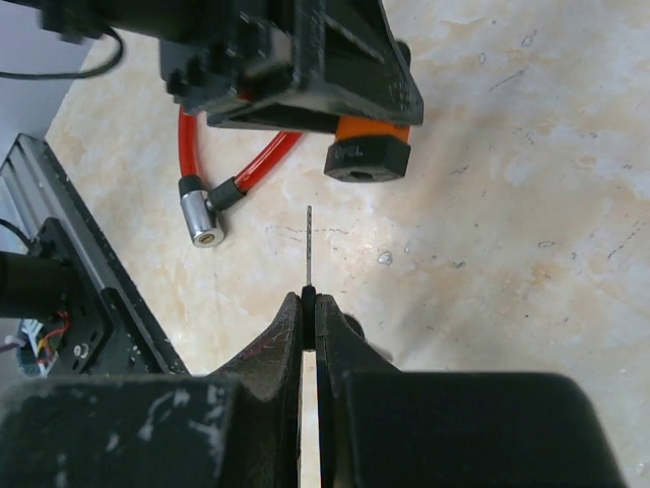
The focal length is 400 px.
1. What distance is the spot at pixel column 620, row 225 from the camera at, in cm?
Looks like 18.1 cm.
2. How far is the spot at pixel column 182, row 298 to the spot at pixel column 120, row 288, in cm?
10.0 cm or so.
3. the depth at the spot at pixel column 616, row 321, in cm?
17.5 cm.
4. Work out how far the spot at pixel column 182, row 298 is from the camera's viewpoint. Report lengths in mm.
Somewhere near 327 mm.
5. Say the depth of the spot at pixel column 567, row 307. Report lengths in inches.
7.3 in or so.
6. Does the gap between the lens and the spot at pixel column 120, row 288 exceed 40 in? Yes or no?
no
